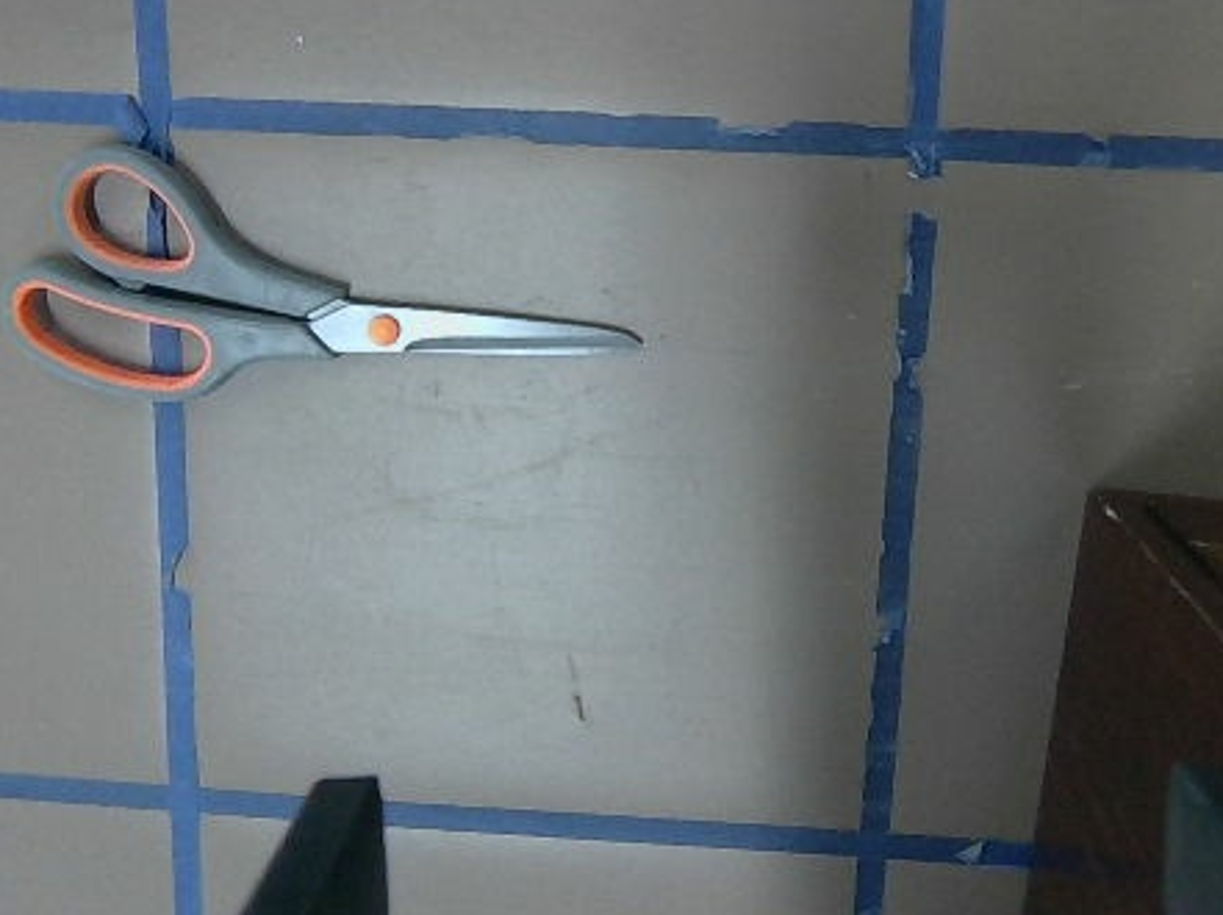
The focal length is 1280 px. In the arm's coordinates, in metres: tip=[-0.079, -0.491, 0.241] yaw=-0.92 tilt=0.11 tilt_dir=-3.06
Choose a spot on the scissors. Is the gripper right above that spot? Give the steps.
Scissors: pixel (250, 311)
Going straight down, the gripper lands at: (752, 369)
Gap right in the image ≈ -0.162 m
Gap up in the image ≈ 0.020 m
Image right, in the arm's axes = (cos(yaw), sin(yaw)) = (cos(-0.92), sin(-0.92)) = (0.606, -0.796)
Image up, in the arm's axes = (-sin(yaw), cos(yaw)) = (0.796, 0.606)
Move = gap right × image right + gap up × image up = -0.162 × (0.606, -0.796) + 0.020 × (0.796, 0.606) = (-0.082, 0.141) m
Goal = tip + move = (-0.079, -0.491) + (-0.082, 0.141) = (-0.161, -0.350) m
Distance to move = √((-0.082)² + 0.141²) = 0.163 m
Lined up (within 0.02 m)? 0.163 ≥ 0.02, so no
